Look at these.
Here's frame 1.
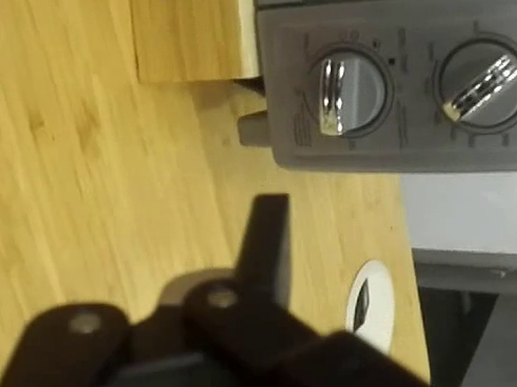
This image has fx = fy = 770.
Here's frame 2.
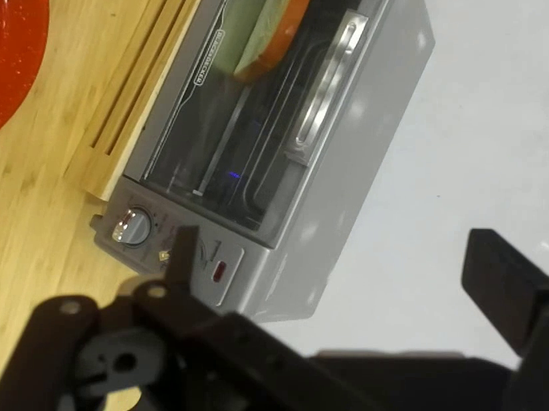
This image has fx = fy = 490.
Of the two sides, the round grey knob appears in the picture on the left.
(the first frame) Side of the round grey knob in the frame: right.
